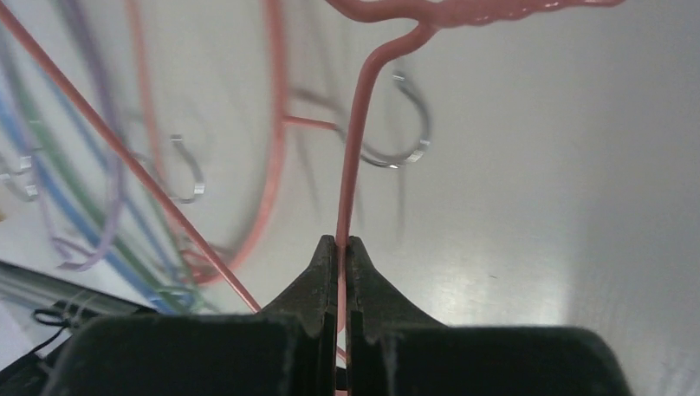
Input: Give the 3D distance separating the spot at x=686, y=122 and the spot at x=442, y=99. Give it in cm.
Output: About 10.0 cm apart.
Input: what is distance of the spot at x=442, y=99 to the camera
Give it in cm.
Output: Estimated at 18.7 cm.
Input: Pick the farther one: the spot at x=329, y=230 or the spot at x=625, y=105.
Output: The spot at x=329, y=230 is the farther one.
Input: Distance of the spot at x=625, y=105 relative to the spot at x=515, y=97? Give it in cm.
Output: Just about 4.4 cm.
